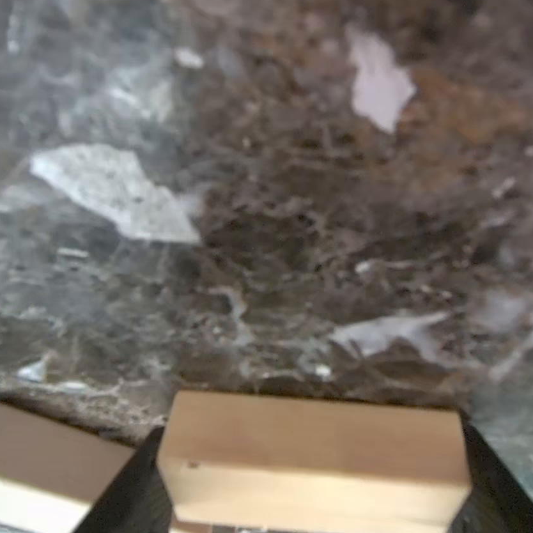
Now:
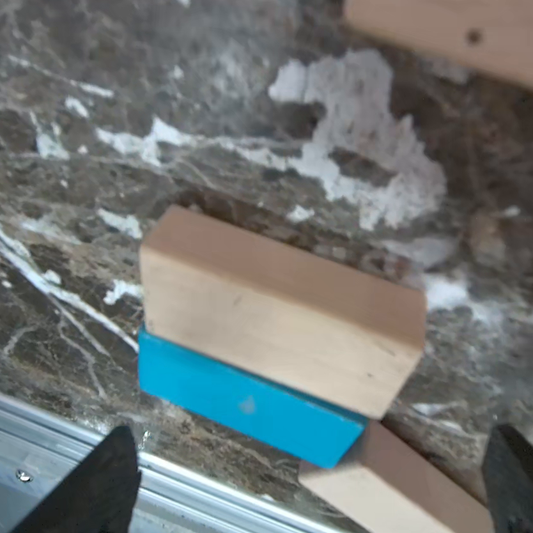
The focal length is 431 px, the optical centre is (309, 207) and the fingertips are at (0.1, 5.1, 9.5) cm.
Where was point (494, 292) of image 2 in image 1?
out of view
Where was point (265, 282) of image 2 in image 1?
out of view
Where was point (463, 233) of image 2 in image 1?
out of view
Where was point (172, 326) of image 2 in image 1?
out of view
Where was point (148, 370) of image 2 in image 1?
out of view
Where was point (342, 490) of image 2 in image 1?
out of view
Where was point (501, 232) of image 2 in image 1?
out of view
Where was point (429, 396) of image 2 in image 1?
[15, 355]
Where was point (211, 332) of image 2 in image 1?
out of view
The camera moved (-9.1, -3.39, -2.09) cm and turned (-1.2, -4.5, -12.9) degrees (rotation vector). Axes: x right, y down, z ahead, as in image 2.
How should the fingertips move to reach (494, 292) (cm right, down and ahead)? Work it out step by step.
Match in image 1: out of view, so can't triangulate
Estimated depth: about 8.9 cm
Right of the camera: about 3.8 cm
Down from the camera: about 1.6 cm
From the fingertips = (right, down, depth) - fingertips = (3.8, 1.6, 8.9) - (0.1, 5.1, 9.5) = (3.7, -3.5, -0.6) cm
If I closed now, would that point be between the fingertips? no
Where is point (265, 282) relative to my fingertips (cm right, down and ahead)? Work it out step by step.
Match in image 1: out of view, so can't triangulate
Estimated depth: about 8.6 cm
Right of the camera = (x - centre x) * depth / focal length = (265 - 309) * 8.6 / 431 = -0.9 cm
Down from the camera = (y - centre y) * depth / focal length = (282 - 207) * 8.6 / 431 = 1.5 cm
From the fingertips = (right, down, depth) - fingertips = (-0.9, 1.5, 8.6) - (0.1, 5.1, 9.5) = (-1.0, -3.6, -0.9) cm
If I closed now, would that point be between the fingertips? no
